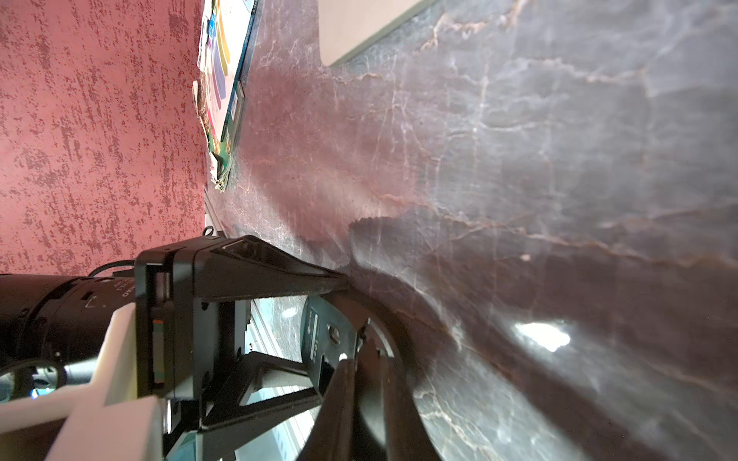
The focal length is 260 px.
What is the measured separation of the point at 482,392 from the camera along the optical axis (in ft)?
0.337

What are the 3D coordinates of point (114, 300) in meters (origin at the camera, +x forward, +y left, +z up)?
(0.137, 0.133, -0.038)

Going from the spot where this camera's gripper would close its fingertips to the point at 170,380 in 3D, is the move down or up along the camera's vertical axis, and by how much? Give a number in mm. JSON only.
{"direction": "down", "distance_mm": 20}

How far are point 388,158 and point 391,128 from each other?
0.014 m

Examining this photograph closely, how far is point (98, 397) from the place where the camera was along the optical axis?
79mm

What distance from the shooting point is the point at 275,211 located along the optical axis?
10.42 inches

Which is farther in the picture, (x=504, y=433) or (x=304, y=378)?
(x=304, y=378)

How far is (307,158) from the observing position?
200 mm

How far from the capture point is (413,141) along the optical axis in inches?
4.65

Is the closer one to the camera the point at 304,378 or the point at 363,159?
the point at 363,159

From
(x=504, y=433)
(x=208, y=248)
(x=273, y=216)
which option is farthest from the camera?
(x=273, y=216)

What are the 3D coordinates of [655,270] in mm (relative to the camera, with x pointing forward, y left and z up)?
(63, -72, -10)

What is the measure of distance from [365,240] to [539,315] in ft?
0.296

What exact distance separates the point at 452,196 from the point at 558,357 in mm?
61

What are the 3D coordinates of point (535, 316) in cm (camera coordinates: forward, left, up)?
(8.5, -5.6, -2.8)

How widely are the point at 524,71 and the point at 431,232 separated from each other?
0.062m

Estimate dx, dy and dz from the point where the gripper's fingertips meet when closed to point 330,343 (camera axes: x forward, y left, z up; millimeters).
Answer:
(43, 19, -8)

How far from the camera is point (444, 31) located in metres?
0.101

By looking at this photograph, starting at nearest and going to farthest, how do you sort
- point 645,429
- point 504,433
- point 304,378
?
1. point 645,429
2. point 504,433
3. point 304,378

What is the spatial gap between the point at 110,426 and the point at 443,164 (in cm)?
13.3

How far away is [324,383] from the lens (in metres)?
0.144

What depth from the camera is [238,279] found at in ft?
0.428

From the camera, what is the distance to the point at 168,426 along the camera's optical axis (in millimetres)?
134

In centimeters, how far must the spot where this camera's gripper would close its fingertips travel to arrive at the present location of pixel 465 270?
5.3

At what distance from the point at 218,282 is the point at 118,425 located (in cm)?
6.0

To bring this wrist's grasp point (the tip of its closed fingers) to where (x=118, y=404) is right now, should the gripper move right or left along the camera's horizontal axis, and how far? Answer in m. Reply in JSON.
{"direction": "left", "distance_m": 0.076}
